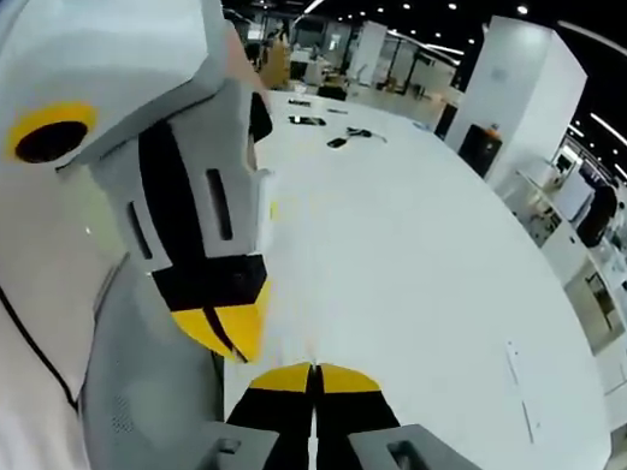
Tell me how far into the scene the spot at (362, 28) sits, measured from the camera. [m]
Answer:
4.146 m
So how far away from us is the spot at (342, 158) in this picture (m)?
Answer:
0.844 m
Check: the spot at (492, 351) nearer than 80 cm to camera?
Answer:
yep
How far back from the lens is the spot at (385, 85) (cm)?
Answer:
491.4 cm
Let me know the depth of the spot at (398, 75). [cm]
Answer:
467.1 cm
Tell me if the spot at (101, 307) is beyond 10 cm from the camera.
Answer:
yep
